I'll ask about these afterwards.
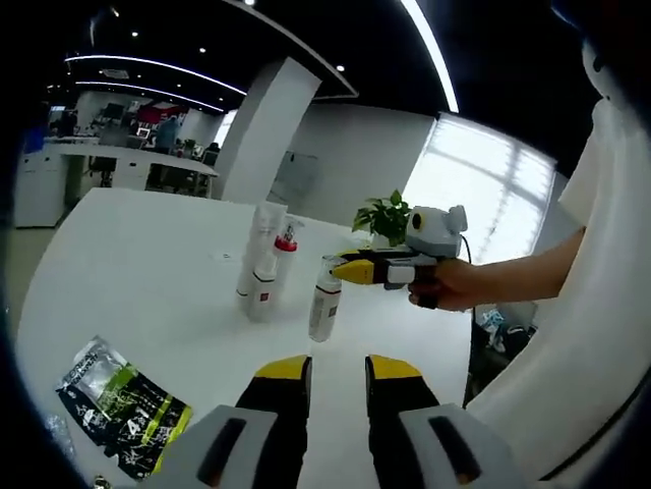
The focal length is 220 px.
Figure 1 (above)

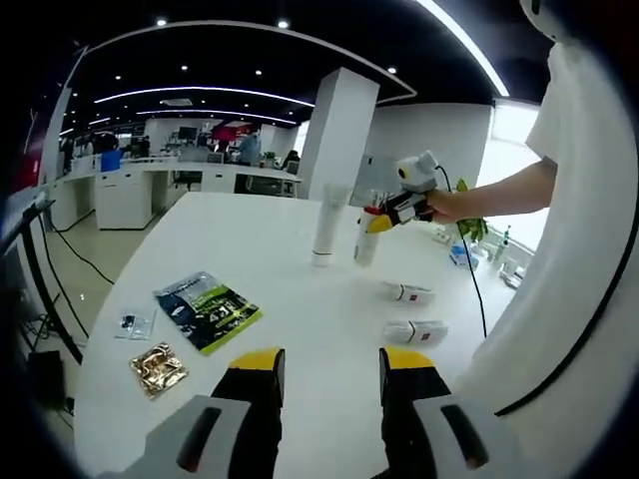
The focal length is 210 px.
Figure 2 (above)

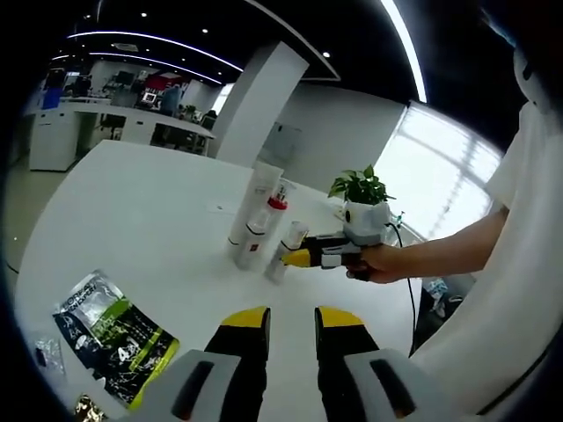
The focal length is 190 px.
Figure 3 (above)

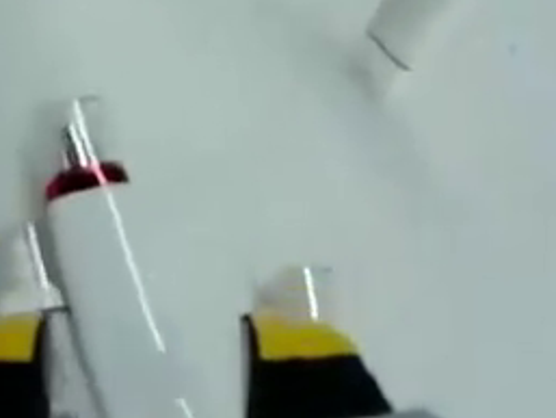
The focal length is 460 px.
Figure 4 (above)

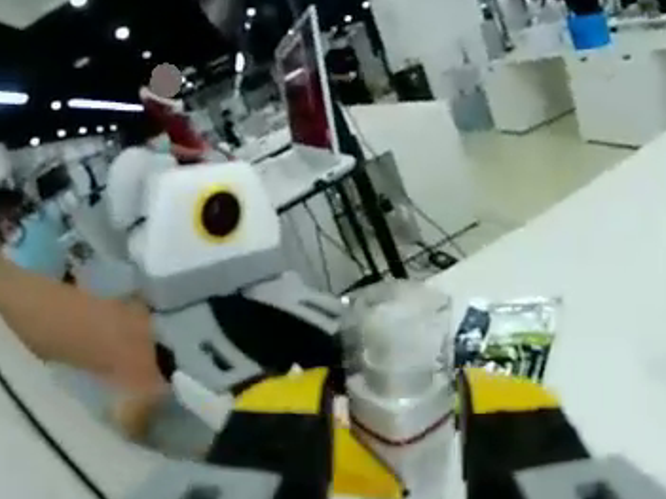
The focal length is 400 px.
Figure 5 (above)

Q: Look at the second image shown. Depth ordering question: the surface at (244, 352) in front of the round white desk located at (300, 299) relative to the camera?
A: Yes
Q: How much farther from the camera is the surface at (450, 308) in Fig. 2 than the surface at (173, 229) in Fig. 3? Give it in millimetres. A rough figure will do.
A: 118
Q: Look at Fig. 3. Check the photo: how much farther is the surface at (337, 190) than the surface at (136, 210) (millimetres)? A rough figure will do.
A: 853
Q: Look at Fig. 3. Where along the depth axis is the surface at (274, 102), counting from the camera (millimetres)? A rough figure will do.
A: 2326
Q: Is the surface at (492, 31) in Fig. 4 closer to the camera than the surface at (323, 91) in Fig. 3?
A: Yes
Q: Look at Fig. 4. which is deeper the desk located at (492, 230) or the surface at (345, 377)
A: desk located at (492, 230)
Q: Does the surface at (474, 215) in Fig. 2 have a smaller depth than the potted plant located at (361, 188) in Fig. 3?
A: Yes
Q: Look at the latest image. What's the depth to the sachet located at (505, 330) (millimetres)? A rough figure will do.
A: 407
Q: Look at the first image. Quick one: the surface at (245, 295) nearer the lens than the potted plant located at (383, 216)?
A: Yes
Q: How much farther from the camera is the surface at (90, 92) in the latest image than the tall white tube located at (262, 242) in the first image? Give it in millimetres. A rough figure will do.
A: 3898
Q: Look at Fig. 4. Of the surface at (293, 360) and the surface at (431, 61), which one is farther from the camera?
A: surface at (431, 61)
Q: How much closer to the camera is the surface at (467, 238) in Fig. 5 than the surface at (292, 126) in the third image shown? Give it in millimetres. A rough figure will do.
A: 1075
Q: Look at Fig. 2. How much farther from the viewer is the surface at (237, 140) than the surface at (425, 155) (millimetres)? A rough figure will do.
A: 3700
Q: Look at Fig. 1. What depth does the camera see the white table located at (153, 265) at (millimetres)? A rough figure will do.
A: 292
